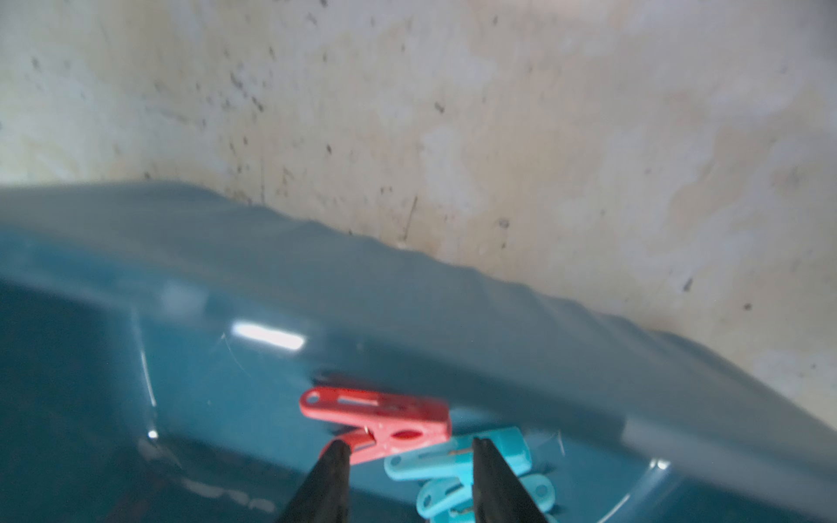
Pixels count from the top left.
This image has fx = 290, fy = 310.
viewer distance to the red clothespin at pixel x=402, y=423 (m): 0.104
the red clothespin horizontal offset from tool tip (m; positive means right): -0.004
